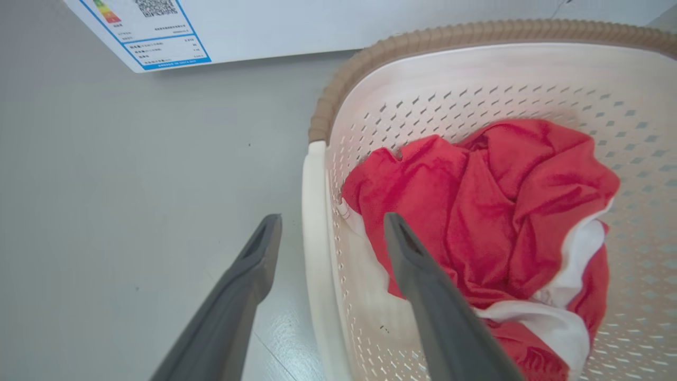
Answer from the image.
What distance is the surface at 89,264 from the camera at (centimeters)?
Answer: Roughly 25.4 centimeters.
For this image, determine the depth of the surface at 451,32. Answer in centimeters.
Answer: It's about 14.8 centimeters away.
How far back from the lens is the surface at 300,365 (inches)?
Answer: 9.8 inches, roughly.
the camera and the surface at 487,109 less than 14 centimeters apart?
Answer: No
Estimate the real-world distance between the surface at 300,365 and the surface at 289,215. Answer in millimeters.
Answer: The distance is about 148 millimeters.
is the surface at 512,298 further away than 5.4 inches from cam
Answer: Yes
